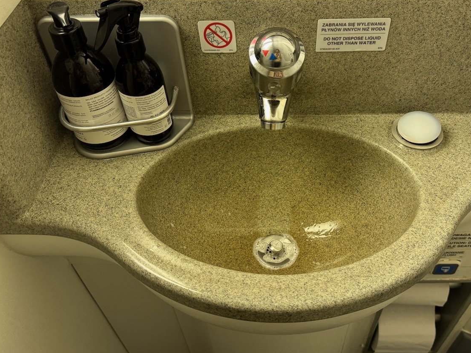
- closer to camera (the point at (118,84) vs the toilet paper dispenser): point at (118,84)
- closer to camera (the pump nozzle @ (119,18) vs the drain stopper): pump nozzle
- closer to camera (the point at (304,257) vs the point at (84,206)): point at (84,206)
- the soap dispenser bottle @ (84,81) ↔ the toilet paper dispenser @ (441,313) distance (mm): 654
- spatial distance the pump nozzle @ (119,18) to the point at (84,206) (mm): 207
- 3D dist the drain stopper @ (276,251) to the point at (304,257) (mm): 40
- lens-to-soap dispenser bottle @ (84,81) distance (mm): 611
